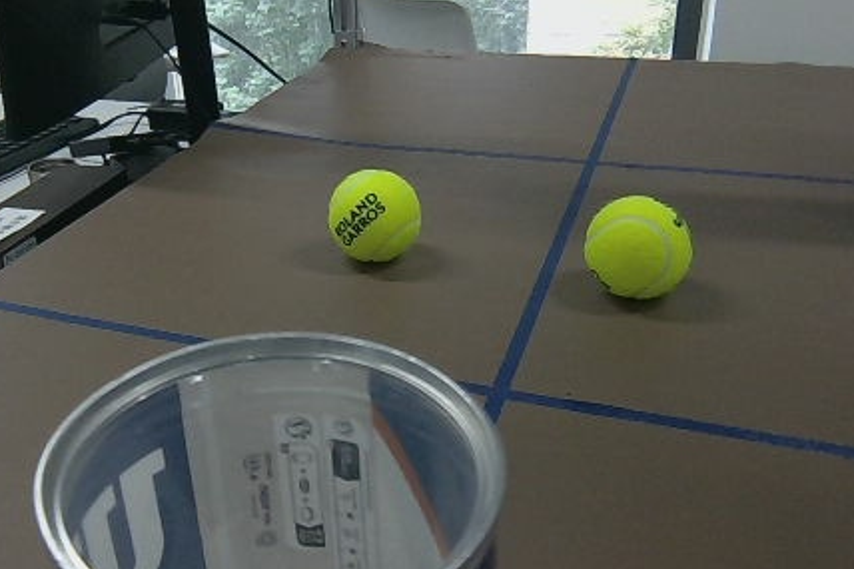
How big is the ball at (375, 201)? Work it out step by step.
Real span ≈ 6.5 cm
Edges: (375, 170), (375, 260)
Apparent span = 260 - 170 = 90 px
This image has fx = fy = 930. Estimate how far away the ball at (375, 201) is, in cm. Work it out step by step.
Depth = focal length × real span / apparent span = 930 × 6.5 / 90 = 67.2 cm
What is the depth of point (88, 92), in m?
1.005
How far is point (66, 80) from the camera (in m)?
0.956
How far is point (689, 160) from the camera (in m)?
0.852
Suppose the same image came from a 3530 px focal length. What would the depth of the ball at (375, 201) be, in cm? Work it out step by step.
Depth = focal length × real span / apparent span = 3530 × 6.5 / 90 = 254.9 cm
